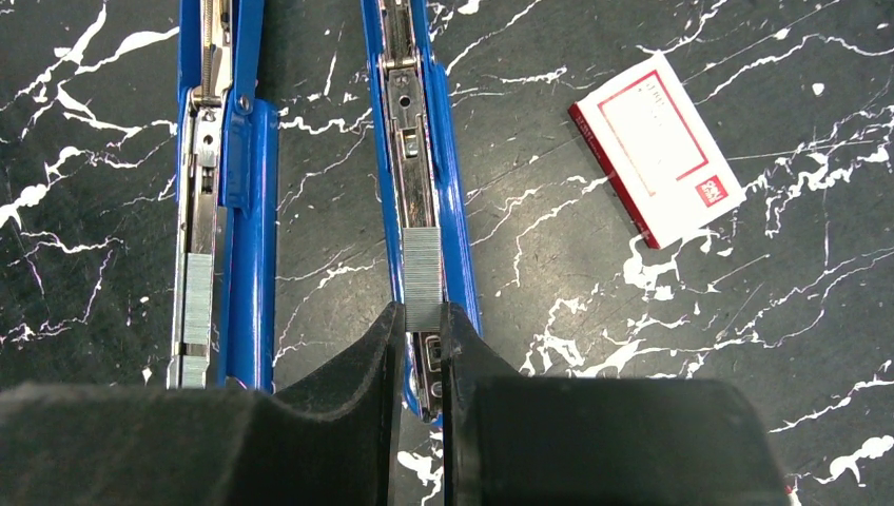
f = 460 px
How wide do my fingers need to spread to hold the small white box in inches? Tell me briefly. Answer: Maybe 1.6 in.
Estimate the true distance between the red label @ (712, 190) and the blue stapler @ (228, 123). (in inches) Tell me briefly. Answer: 7.4 in
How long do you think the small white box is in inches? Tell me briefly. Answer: Around 2.7 in long.
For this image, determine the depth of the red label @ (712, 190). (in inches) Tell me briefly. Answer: 7.0 in.
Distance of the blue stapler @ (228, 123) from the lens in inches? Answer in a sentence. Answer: It's about 6.8 in away.
